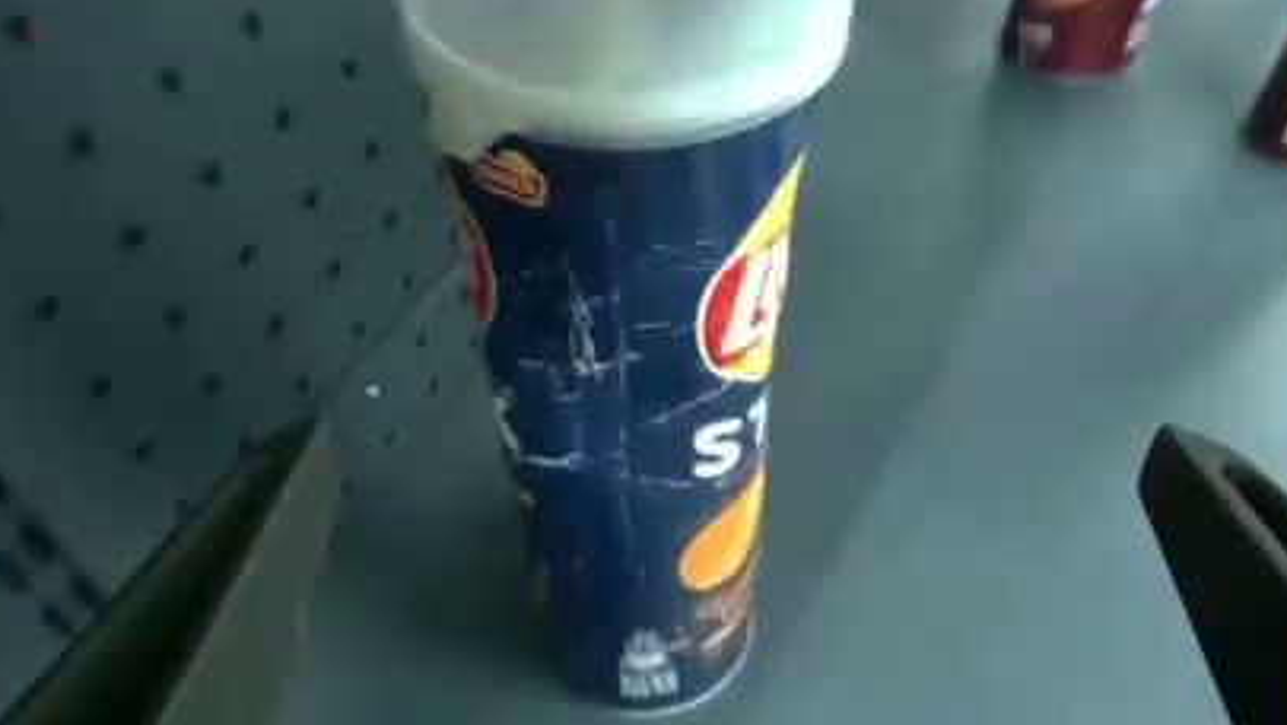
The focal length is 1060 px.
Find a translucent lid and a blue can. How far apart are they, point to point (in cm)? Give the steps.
Translucent lid: pixel (624, 30), depth ≈ 15.7 cm
Blue can: pixel (624, 243), depth ≈ 17.1 cm
Gap across the image ≈ 2.8 cm
Depth gap = 17.1 - 15.7 = 1.4 cm
Total distance = √(gap across the image² + depth gap²) = √(2.8² + 1.4²) = 3.1 cm
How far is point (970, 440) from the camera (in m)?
0.38
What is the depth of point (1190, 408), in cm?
38.4
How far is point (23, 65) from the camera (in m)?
0.21
